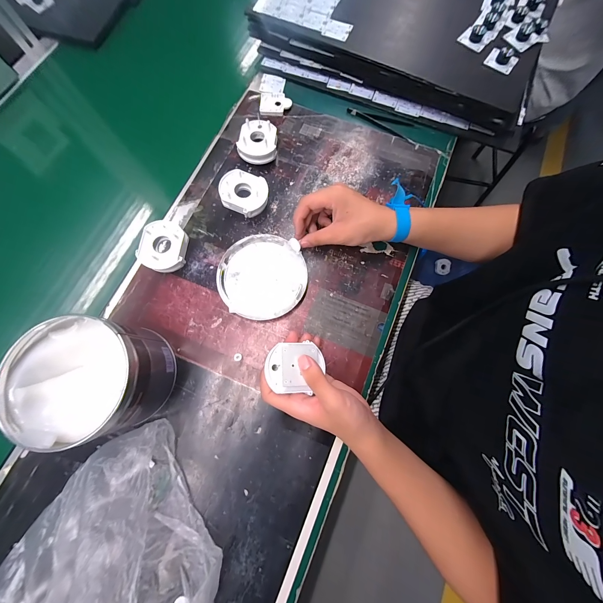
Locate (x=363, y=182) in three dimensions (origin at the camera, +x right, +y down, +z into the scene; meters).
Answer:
(0.103, -0.199, 0.426)

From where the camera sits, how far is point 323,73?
0.471m

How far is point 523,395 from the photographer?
0.227 meters

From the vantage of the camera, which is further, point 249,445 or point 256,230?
point 256,230

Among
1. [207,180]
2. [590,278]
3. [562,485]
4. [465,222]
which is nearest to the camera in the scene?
[562,485]

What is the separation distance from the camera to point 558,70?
0.678m

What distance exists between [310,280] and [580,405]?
0.968 feet

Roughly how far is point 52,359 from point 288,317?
0.273 metres

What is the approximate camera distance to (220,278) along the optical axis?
378 mm

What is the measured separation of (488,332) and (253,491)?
345mm

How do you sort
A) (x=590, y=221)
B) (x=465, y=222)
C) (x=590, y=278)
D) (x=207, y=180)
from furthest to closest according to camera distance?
(x=207, y=180) > (x=465, y=222) > (x=590, y=221) > (x=590, y=278)

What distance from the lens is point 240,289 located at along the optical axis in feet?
1.217

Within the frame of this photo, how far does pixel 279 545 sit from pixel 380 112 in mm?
669

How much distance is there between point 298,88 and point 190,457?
628 millimetres

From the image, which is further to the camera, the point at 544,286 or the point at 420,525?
the point at 420,525

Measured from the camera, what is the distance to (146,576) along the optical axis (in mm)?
292

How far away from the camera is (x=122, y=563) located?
0.794 ft

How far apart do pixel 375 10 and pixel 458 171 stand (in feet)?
2.772

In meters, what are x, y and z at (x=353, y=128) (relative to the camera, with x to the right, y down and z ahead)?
(0.091, -0.304, 0.449)

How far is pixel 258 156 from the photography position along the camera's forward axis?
0.409 meters

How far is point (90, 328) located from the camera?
0.294 metres

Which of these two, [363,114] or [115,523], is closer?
[115,523]

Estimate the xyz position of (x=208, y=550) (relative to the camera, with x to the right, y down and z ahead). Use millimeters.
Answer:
(-105, 281, 289)
